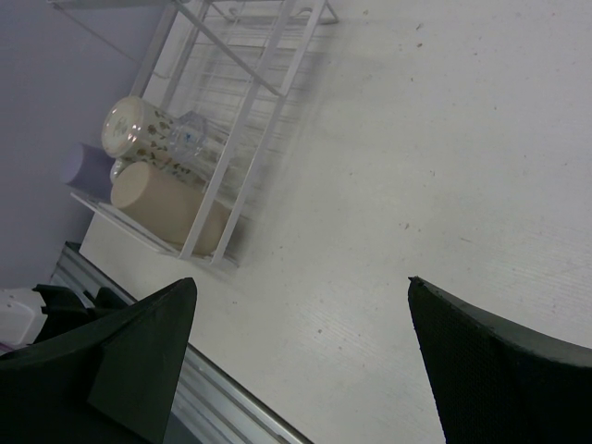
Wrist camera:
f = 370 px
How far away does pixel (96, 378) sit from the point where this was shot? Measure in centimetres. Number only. 7.8
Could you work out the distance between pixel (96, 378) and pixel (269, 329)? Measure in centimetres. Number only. 40.0
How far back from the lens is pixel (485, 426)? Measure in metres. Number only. 0.086
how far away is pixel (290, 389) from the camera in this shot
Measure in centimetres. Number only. 43.0
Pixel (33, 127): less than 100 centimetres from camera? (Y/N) Y
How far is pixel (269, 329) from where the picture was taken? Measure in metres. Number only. 0.466
